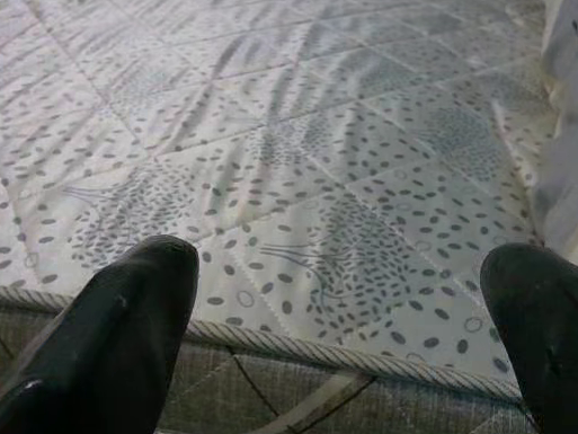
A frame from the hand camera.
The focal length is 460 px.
<question>Say how much deeper the surface at (163, 153) sits than the surface at (494, 409).</question>
<answer>14.0 centimetres</answer>
<question>Which is at less depth: the surface at (401, 209) or the surface at (408, 78)?</question>
<answer>the surface at (401, 209)</answer>
<question>what is distance of the surface at (12, 207) to the camera</question>
<answer>30.6 centimetres</answer>
<question>Find the real distance, not the image one, between the surface at (163, 153) and the surface at (401, 209).</question>
<answer>18.1 centimetres</answer>
<question>How far back from the lens is the surface at (545, 161)?</question>
<answer>35.8 centimetres</answer>
